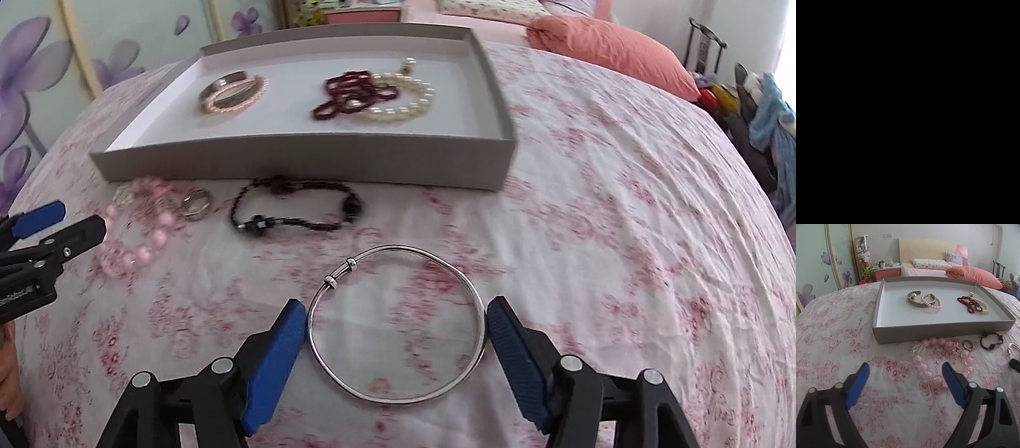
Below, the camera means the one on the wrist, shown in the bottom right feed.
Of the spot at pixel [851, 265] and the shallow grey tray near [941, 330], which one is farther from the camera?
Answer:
spot at pixel [851, 265]
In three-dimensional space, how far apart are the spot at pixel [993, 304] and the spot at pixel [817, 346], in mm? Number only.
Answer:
464
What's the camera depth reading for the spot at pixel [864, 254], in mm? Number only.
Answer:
1325
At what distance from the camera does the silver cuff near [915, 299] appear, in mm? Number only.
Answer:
240
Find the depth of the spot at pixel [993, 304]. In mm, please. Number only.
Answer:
230
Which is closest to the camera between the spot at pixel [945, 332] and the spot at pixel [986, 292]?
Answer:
spot at pixel [945, 332]
